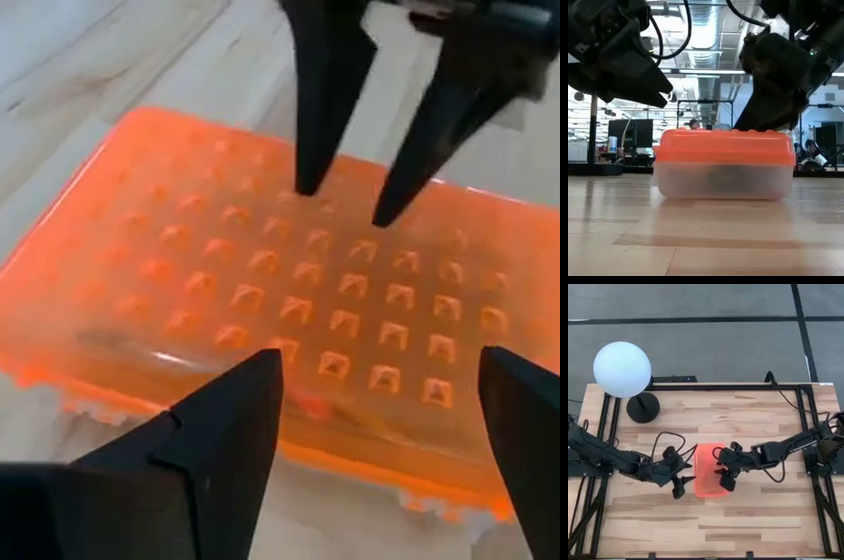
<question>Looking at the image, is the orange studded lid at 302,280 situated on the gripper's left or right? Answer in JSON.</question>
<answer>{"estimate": "left"}</answer>
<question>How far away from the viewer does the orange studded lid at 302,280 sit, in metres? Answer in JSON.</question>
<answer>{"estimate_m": 0.192}</answer>
